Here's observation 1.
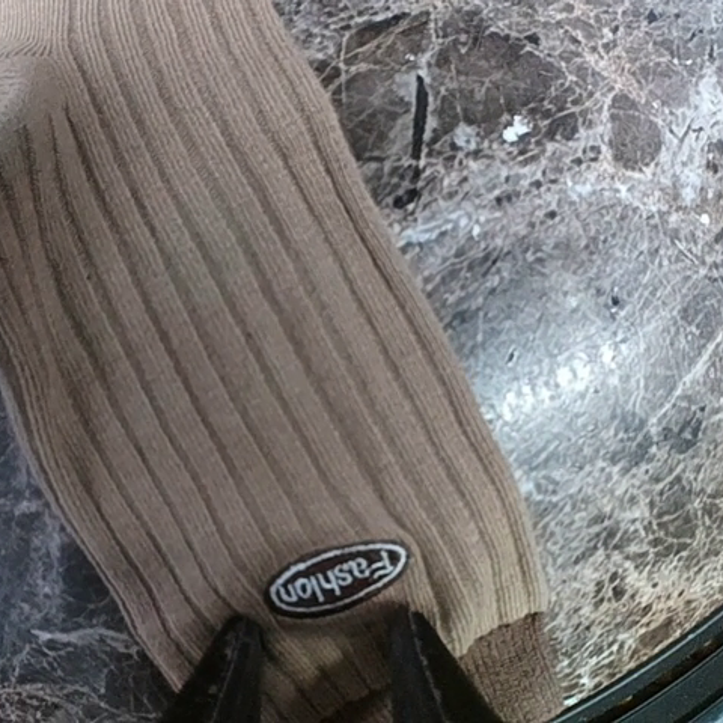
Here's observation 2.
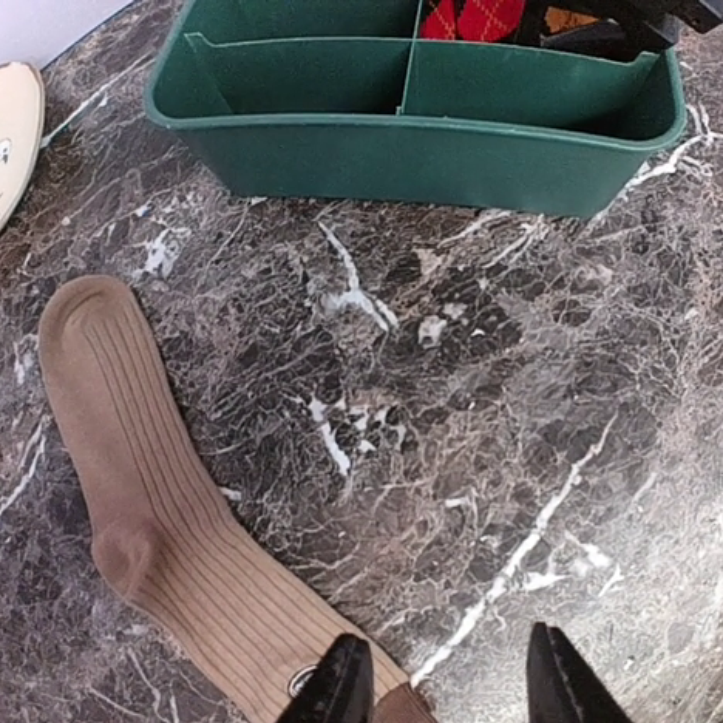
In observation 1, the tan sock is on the left.
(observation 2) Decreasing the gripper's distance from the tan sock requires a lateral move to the left.
